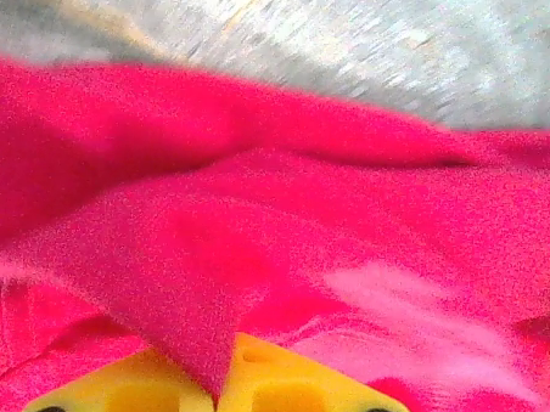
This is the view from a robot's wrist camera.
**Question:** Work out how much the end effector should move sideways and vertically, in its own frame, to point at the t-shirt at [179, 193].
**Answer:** Left: 0.8 cm, up: 2.0 cm.

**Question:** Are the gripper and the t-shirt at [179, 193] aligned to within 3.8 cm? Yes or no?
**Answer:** Yes.

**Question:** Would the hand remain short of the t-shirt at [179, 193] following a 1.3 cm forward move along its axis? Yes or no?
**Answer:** Yes.

